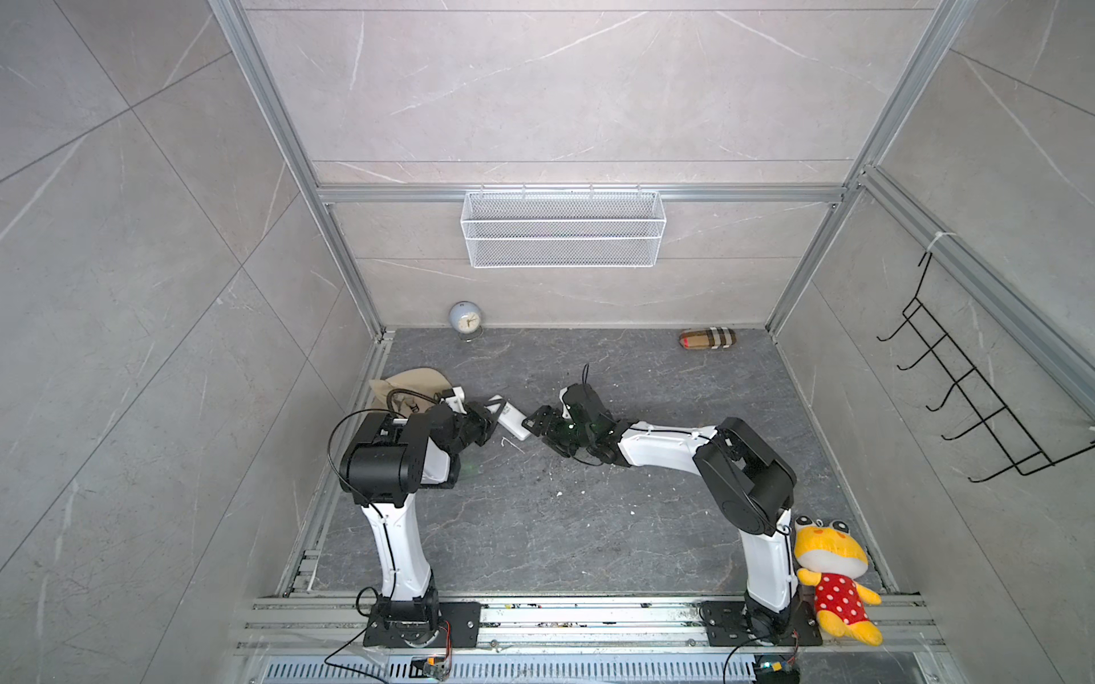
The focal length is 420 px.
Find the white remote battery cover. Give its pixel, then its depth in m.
(503, 439), 0.994 m
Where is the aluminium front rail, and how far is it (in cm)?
(274, 624), 76.3 cm
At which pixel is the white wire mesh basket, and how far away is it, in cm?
(497, 236), 95.3 cm
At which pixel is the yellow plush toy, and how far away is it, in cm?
(831, 560), 76.8 cm
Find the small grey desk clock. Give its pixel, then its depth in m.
(465, 317), 1.159 m
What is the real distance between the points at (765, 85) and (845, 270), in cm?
46.0
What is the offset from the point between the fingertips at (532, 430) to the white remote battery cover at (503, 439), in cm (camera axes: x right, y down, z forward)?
-7.2, 3.0, 5.7
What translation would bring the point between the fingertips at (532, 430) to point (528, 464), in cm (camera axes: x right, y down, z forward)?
-0.9, 8.1, 1.6
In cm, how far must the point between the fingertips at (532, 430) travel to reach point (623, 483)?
23.5
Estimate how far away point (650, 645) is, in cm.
74.0
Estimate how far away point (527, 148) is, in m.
0.872
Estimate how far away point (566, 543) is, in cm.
84.8
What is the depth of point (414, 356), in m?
1.165
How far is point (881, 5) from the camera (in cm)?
70.3
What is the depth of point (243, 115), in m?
0.742
